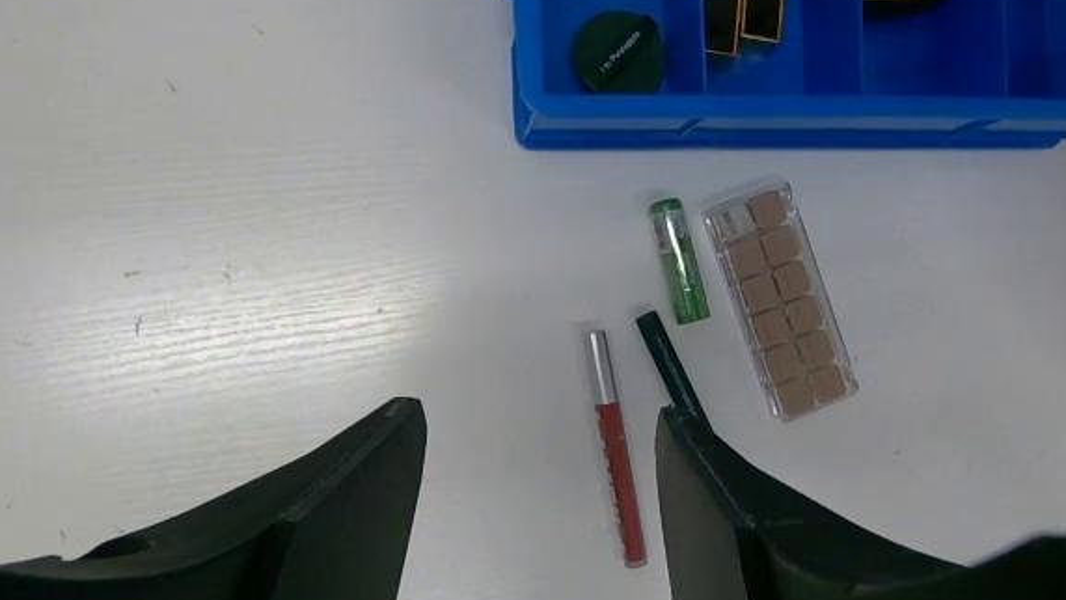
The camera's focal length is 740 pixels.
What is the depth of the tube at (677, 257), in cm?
39.9
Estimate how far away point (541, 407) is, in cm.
39.9
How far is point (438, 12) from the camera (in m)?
0.386
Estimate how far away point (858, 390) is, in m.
0.429
